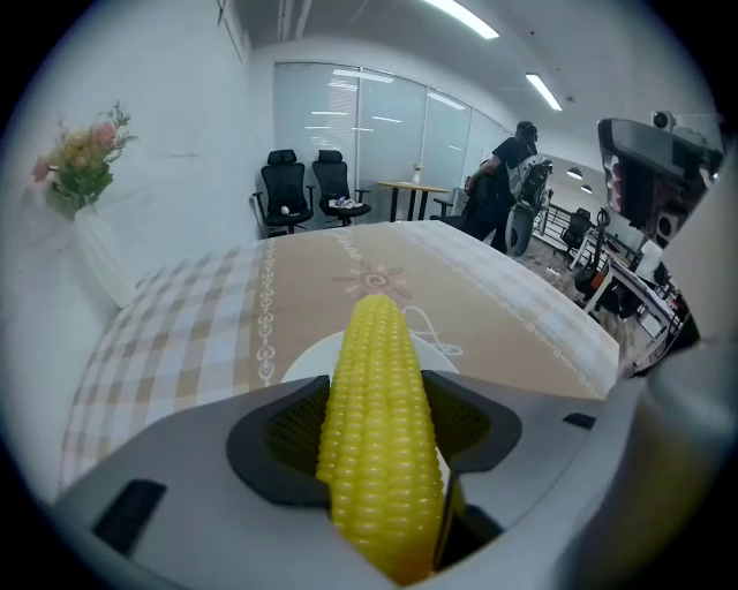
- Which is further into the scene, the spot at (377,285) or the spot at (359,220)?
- the spot at (359,220)
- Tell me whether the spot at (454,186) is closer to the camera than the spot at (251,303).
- no
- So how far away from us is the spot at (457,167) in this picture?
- 2.52 meters
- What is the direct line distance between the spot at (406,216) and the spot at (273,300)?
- 2.86 meters
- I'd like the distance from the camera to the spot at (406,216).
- 2.67 meters
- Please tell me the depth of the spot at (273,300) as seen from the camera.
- 0.23 meters
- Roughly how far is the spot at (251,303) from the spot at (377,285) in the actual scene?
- 0.19 meters
